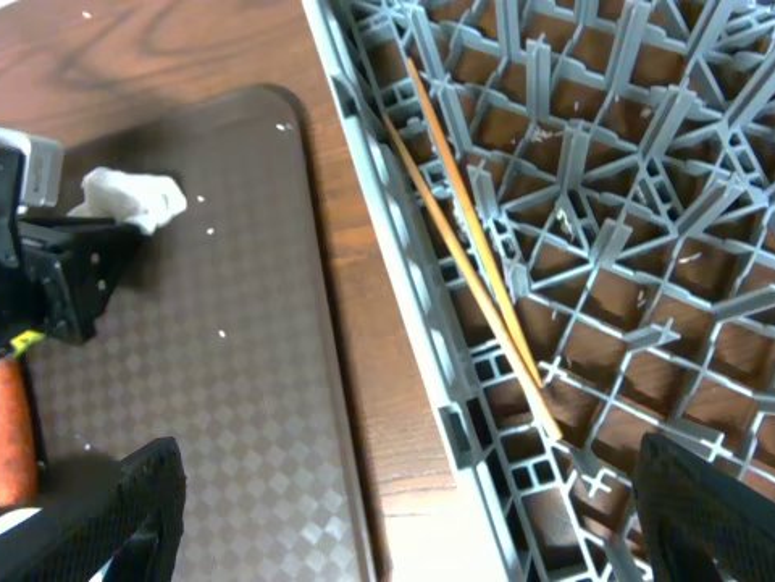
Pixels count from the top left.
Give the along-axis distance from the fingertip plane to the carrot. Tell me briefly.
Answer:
9.3 in forward.
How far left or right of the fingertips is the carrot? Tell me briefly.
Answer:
From here, 12.0 in left.
